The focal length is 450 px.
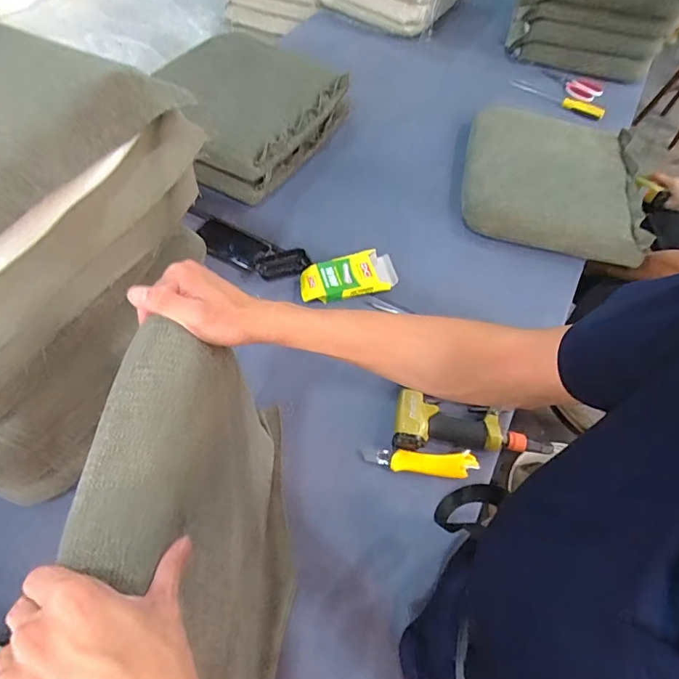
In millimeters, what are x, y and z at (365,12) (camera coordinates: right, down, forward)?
(98, -1228, 1668)

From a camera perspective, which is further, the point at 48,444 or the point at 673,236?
the point at 673,236

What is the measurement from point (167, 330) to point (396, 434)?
1.440 feet

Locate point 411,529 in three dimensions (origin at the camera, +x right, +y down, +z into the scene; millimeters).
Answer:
(109, 288, 689)

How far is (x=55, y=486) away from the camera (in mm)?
655

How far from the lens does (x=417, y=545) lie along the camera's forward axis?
678mm

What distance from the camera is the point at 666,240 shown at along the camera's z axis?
1235mm

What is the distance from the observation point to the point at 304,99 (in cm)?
112.1

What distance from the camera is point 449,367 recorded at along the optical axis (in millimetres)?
403

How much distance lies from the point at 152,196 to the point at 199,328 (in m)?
0.287

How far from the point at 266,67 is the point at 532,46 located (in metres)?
0.890

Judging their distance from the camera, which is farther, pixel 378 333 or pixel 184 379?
pixel 378 333

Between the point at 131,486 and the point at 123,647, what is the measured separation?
94 millimetres

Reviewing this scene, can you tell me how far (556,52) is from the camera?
58.04 inches

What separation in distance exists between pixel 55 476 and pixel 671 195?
151.3 centimetres

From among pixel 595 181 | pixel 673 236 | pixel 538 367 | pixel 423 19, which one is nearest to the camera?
pixel 538 367

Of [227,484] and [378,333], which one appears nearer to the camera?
[378,333]

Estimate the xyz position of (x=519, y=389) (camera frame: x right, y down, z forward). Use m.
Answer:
(0.154, 0.043, 0.386)

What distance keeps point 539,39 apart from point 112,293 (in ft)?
5.037

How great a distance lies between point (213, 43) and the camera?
117.1 cm

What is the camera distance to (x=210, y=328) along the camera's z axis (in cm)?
39.5

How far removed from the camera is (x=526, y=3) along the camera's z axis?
1347mm

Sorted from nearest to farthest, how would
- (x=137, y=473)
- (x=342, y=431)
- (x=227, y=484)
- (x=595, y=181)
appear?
(x=137, y=473) → (x=227, y=484) → (x=342, y=431) → (x=595, y=181)
